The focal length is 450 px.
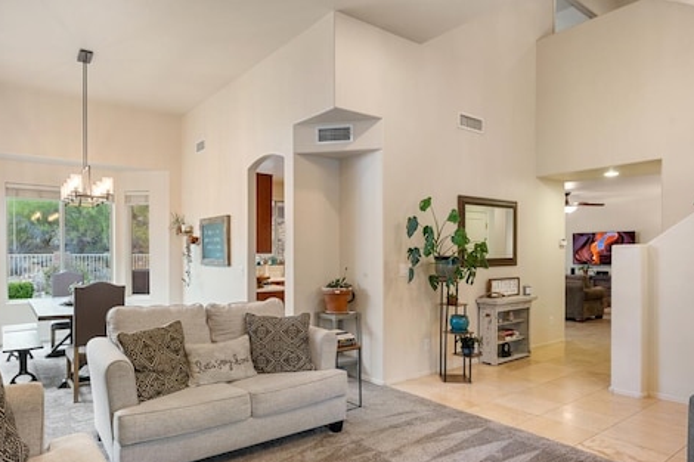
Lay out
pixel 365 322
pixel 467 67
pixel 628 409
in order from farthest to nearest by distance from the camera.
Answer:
pixel 467 67 > pixel 365 322 > pixel 628 409

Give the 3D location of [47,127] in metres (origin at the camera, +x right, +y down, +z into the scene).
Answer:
(-4.06, -1.40, 6.04)

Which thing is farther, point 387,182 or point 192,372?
point 387,182

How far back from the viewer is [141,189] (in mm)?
7126

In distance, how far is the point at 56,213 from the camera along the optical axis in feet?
22.1

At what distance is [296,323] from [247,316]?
378mm

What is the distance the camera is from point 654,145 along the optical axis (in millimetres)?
5473

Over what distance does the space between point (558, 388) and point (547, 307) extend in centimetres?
228

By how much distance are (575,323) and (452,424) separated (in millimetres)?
6110

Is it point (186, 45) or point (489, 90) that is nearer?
point (186, 45)

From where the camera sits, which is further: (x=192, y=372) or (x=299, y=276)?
(x=299, y=276)

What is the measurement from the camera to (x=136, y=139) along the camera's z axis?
6.84m

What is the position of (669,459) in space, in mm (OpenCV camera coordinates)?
(2046, 1460, 2929)

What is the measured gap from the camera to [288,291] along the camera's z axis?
4.77 meters

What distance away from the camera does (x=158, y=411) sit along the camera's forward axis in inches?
96.7

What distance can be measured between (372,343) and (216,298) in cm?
255

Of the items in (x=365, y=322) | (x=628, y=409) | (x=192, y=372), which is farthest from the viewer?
(x=365, y=322)

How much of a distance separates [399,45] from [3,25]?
3889 mm

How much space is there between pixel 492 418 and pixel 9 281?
6.57 meters

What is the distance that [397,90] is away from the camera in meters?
4.84

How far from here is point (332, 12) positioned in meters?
4.30

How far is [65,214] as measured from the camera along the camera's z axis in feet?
22.3

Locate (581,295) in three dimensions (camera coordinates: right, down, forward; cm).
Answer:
(441, 125, 880)
